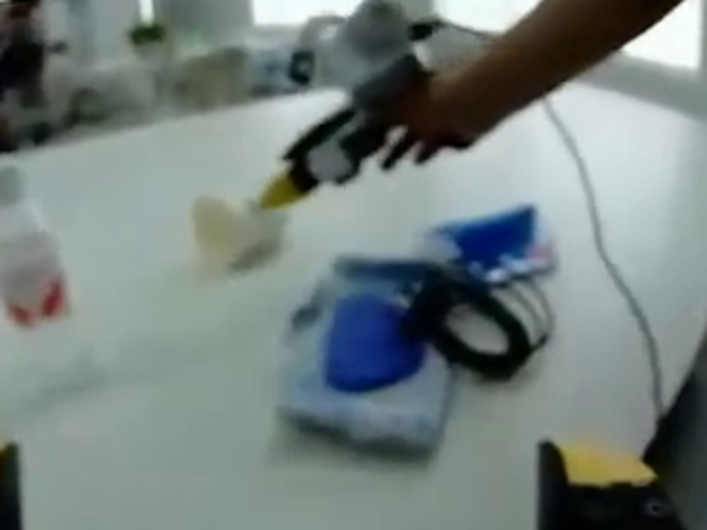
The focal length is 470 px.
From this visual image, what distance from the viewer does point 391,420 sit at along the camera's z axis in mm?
286

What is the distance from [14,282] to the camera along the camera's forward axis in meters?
0.254

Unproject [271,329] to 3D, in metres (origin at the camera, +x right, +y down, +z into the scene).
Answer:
(-0.068, 0.054, 0.389)

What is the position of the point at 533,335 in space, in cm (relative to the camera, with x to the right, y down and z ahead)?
(15.7, 6.1, 38.6)

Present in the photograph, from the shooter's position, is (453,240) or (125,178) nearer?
(453,240)

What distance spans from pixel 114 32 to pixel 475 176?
5413 millimetres

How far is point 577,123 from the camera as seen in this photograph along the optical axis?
1.176m

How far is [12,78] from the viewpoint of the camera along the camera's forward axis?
1.788 metres

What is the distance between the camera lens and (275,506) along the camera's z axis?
242mm

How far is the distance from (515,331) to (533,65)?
0.209 m

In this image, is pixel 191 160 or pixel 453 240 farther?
pixel 191 160

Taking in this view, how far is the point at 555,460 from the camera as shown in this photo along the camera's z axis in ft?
0.329

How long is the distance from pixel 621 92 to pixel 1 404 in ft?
8.941

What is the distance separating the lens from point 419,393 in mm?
319

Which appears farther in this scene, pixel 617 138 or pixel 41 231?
pixel 617 138

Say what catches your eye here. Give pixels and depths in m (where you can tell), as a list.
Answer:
- black cable (488, 320)
- paper cup (236, 231): 0.454 m
- blue pouch (364, 364): 0.338 m

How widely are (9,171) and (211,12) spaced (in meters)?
5.634

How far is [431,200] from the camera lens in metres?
0.638
